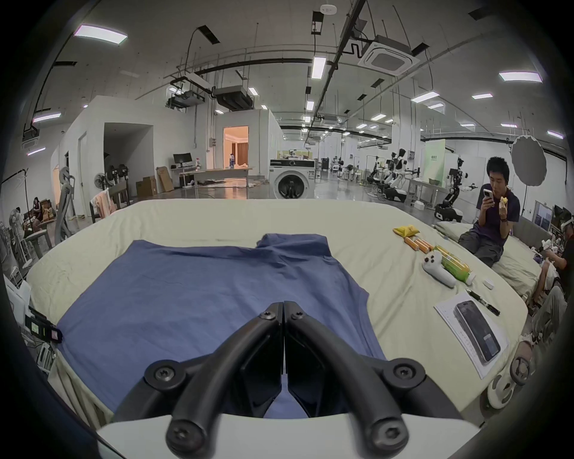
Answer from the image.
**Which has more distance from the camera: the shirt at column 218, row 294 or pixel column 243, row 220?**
pixel column 243, row 220

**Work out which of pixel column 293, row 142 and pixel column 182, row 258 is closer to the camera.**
pixel column 182, row 258

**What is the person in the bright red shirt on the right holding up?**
The shirt is dark, not bright red; they're holding a phone.

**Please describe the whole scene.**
A dark blue piece of fabric is spread on a cloth-covered table in front of a black gripper, with several small items along the table's right side. Behind it is a large indoor workspace with ceiling lights, a front-loading washing machine and various pieces of equipment. A person sits on the right holding a phone.

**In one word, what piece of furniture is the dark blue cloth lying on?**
Table

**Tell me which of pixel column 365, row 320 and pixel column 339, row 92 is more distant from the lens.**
pixel column 339, row 92

